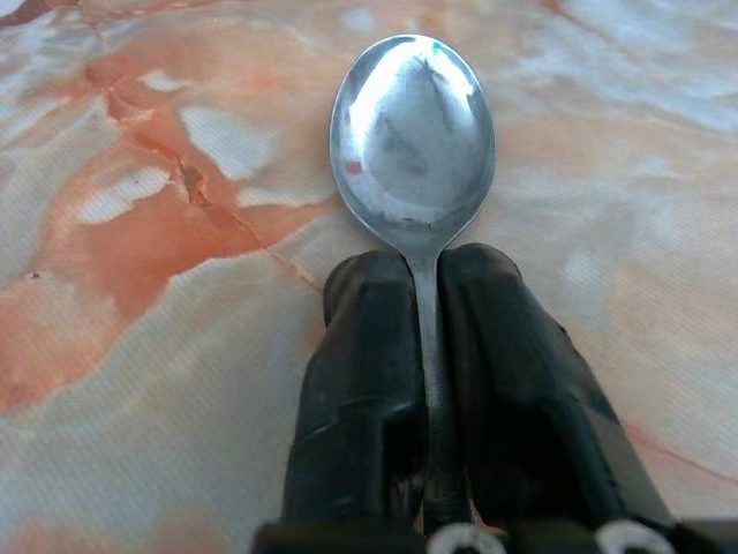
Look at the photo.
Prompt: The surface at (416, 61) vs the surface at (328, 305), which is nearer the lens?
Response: the surface at (328, 305)

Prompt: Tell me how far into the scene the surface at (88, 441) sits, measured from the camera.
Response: 0.091 m

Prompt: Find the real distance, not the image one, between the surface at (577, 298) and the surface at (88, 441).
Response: 0.107 m

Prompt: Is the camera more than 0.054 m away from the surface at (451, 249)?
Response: yep

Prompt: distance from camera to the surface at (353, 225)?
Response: 0.121 m

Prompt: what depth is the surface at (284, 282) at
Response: 0.110 m

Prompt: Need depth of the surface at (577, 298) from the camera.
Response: 0.106 m

